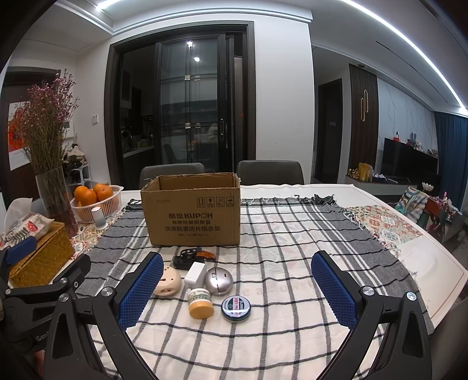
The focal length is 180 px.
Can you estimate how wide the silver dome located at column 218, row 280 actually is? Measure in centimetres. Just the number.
5.1
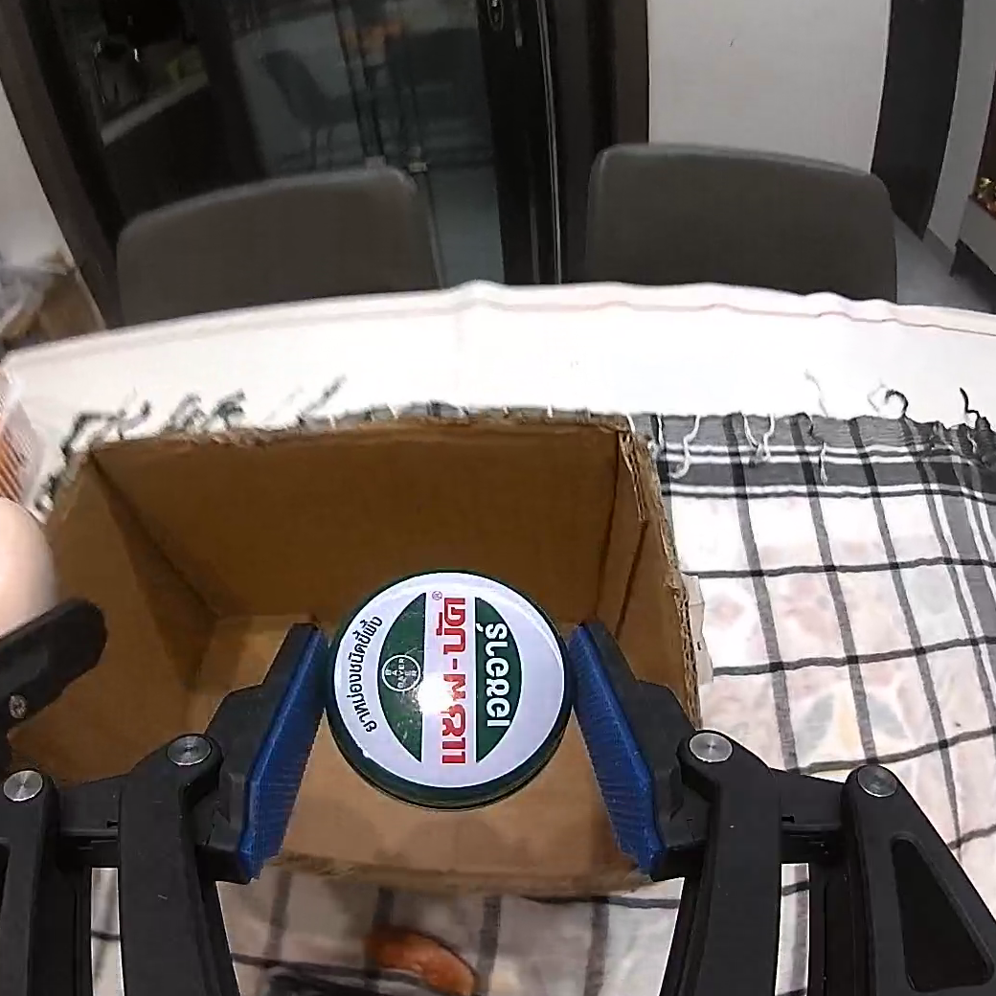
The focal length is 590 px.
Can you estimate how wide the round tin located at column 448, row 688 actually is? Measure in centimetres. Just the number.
4.5
